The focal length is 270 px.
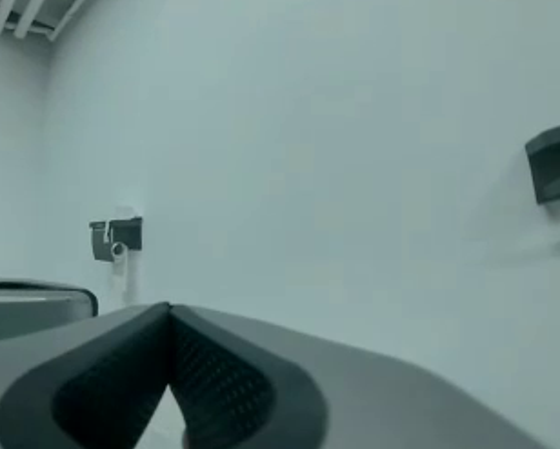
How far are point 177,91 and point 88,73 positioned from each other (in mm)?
798

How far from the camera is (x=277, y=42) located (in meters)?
0.601

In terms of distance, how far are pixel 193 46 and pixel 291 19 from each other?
0.335 m

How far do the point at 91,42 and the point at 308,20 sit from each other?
1277 millimetres

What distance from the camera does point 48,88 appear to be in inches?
51.83

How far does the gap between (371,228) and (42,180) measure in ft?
5.811

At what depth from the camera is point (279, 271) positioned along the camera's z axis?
0.617 meters

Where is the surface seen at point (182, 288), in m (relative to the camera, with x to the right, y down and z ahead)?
(-0.256, 0.184, 0.732)

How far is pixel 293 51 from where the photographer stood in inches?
23.07

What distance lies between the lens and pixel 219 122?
2.231 ft

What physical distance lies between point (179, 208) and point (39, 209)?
4.251 ft

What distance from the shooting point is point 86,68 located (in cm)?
103.9

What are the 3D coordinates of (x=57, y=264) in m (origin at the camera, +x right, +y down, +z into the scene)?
(-1.096, 0.265, 1.102)

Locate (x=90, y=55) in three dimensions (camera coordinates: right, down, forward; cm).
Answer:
(-96.2, -90.3, 102.7)

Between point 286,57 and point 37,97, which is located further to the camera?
point 37,97

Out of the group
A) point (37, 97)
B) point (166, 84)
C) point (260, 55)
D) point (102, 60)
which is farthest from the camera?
point (37, 97)

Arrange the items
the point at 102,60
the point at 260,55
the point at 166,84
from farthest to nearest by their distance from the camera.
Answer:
the point at 102,60 → the point at 166,84 → the point at 260,55

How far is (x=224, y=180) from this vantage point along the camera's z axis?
0.674 meters

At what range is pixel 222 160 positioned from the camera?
2.220 feet

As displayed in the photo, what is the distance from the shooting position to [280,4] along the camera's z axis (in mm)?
588

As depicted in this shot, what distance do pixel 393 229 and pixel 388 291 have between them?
10.9cm

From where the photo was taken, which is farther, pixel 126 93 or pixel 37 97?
pixel 37 97

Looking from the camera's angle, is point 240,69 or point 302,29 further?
point 240,69
